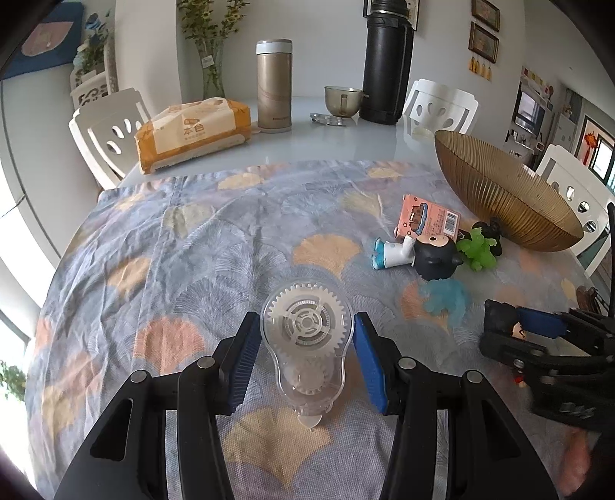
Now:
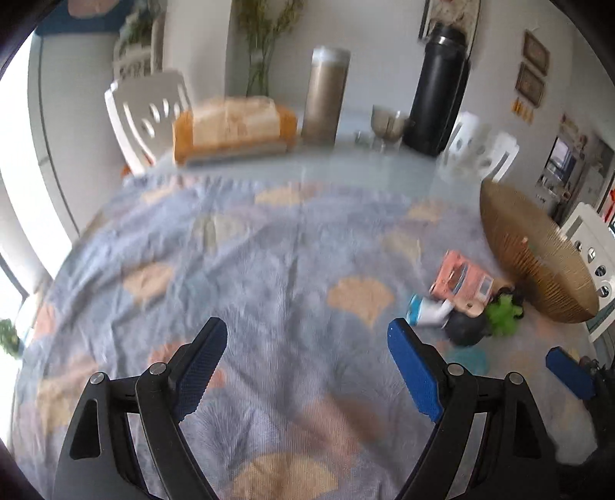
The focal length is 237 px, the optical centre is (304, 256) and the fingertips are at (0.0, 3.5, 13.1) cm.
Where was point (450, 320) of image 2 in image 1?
[417, 256]
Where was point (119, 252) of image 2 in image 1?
[101, 257]
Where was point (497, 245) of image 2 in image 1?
[460, 188]
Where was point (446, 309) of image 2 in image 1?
[408, 243]
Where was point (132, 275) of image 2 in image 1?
[114, 273]
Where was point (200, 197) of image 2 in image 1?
[168, 195]
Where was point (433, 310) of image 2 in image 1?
[397, 249]
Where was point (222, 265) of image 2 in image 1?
[193, 245]
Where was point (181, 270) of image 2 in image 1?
[157, 258]
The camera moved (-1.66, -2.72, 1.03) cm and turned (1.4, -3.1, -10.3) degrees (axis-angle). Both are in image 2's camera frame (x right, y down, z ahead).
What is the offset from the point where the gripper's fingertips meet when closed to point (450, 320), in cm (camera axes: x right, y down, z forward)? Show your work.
In image 1: (417, 256)
Lens distortion: too large to triangulate
Depth ≈ 14.4 cm
Right of the camera ≈ 10.6 cm
Down from the camera ≈ 4.7 cm
Offset = (right, down, depth) - fingertips = (10.6, 4.7, 14.4) - (0.0, 3.5, 13.1) = (10.6, 1.2, 1.3) cm
Between the fingers? no
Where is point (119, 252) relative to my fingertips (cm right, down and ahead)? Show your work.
In image 1: (101, 257)
Lens distortion: too large to triangulate
Depth ≈ 17.3 cm
Right of the camera ≈ -17.5 cm
Down from the camera ≈ -0.4 cm
Offset = (right, down, depth) - fingertips = (-17.5, -0.4, 17.3) - (0.0, 3.5, 13.1) = (-17.5, -3.9, 4.2) cm
Between the fingers? no
